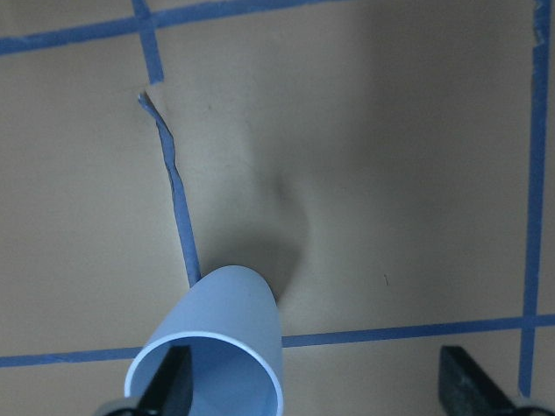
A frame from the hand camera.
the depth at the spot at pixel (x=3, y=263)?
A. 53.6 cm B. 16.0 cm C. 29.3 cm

C. 29.3 cm

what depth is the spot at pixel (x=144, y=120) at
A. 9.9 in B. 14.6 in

A. 9.9 in

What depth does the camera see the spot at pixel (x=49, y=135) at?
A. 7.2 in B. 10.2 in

B. 10.2 in

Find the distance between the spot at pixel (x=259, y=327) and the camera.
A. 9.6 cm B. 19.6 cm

B. 19.6 cm

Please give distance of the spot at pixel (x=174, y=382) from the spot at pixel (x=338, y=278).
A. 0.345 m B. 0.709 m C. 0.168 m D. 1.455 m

C. 0.168 m

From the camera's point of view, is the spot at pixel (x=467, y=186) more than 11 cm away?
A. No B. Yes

B. Yes

